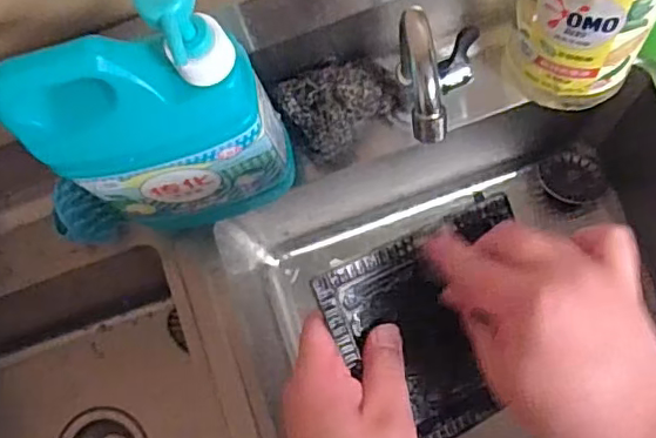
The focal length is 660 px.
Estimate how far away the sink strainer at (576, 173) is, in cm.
76.1
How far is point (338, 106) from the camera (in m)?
0.536
